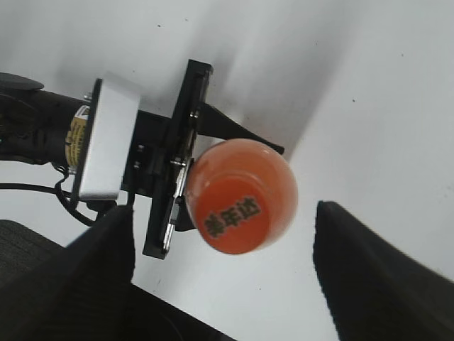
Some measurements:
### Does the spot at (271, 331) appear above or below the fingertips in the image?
In the image, the spot at (271, 331) is below the fingertips.

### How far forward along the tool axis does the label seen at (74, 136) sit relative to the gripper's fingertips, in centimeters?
About 14.8 centimeters along the axis.

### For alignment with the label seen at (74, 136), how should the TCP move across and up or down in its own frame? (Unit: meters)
You'd move 0.110 meters to the left and 0.021 meters down.

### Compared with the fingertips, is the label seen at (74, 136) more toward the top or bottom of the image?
The label seen at (74, 136) is closer to the top edge than the fingertips.

